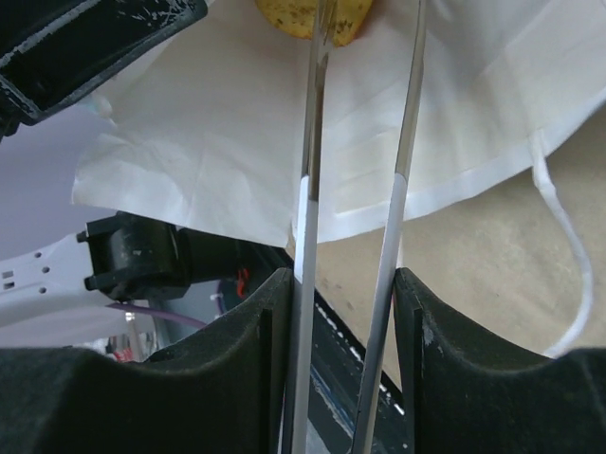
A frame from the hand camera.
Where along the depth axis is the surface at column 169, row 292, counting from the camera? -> It's roughly 42.3 centimeters from the lens.
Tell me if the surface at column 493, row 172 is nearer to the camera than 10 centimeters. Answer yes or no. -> No
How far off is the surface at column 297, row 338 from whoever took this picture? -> About 12.7 centimeters from the camera.
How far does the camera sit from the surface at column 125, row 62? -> I'd say 17.5 centimeters.
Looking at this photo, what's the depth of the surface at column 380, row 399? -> Somewhere near 30.5 centimeters.
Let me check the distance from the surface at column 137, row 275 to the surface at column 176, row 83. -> 21.2 centimeters or so.
